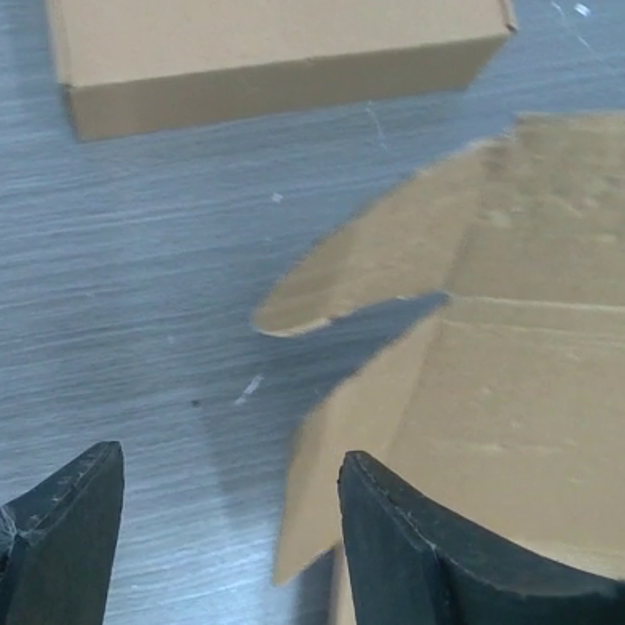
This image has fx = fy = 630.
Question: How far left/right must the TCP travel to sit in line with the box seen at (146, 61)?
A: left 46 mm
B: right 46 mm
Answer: A

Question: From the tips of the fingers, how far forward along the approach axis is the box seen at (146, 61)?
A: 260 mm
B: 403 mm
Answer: A

